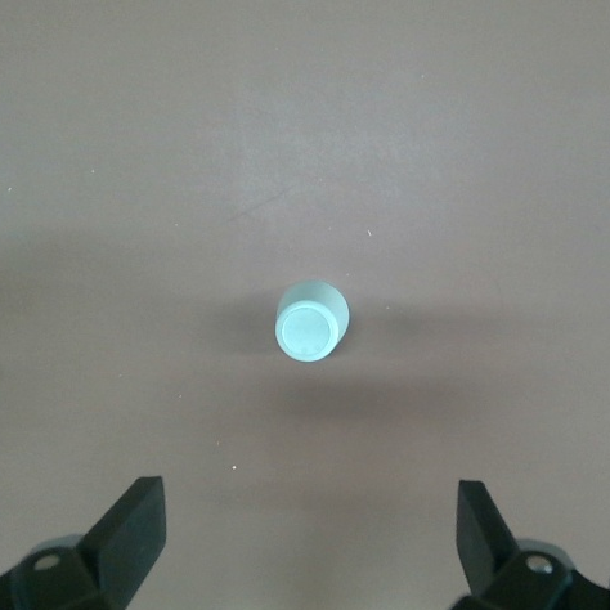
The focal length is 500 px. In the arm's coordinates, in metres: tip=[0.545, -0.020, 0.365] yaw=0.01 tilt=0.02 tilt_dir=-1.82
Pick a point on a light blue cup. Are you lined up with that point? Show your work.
Light blue cup: pixel (313, 312)
Where the gripper would land: (336, 333)
Error right in the image ≈ -0.020 m
Error up in the image ≈ 0.020 m
Image right, in the arm's axes = (cos(yaw), sin(yaw)) = (cos(0.01), sin(0.01)) = (1.000, 0.010)
Image up, in the arm's axes = (-sin(yaw), cos(yaw)) = (-0.010, 1.000)
Move = error right × image right + error up × image up = -0.020 × (1.000, 0.010) + 0.020 × (-0.010, 1.000) = (-0.020, 0.020) m
Goal = tip + move = (0.545, -0.020) + (-0.020, 0.020) = (0.525, 0.000) m
Length of the move = √((-0.020)² + 0.020²) = 0.028 m
Lined up (within 0.02 m)? 0.028 ≥ 0.02, so no
